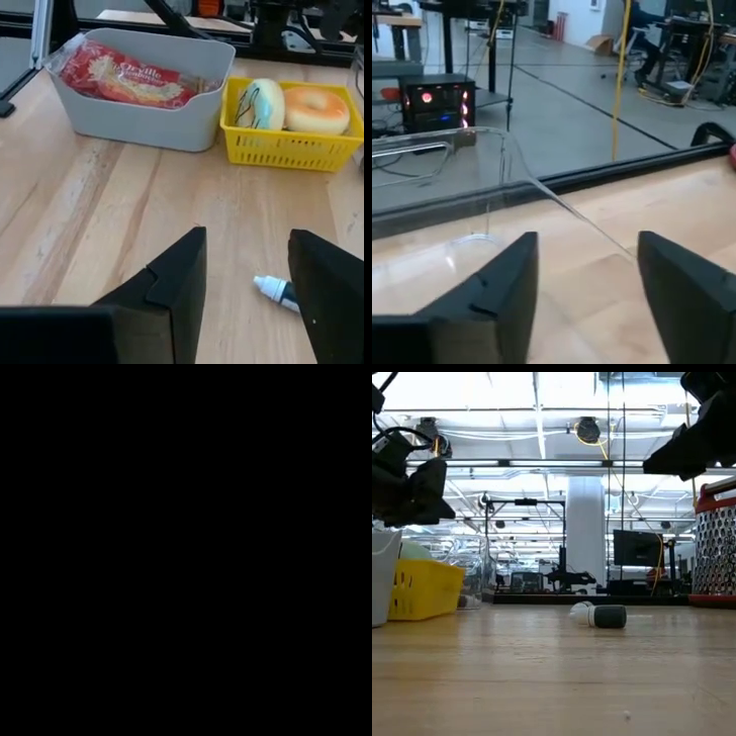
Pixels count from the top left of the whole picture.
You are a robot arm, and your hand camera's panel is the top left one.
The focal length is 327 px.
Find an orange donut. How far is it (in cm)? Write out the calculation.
Pixel: (317, 108)
Edges: (286, 107), (349, 114)
Size in pixels = √((349 - 286)² + (114 - 107)²) = 63 px
Actual size ≈ 7.1 cm
Depth = focal length · actual size / size in pixels = 327 · 7.1 / 63 = 36.9 cm
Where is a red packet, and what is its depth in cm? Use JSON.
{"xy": [127, 73], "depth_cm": 39.3}
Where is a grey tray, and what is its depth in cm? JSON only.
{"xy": [143, 121], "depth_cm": 36.3}
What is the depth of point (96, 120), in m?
0.38
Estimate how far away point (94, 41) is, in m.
0.41
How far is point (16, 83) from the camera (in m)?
0.48
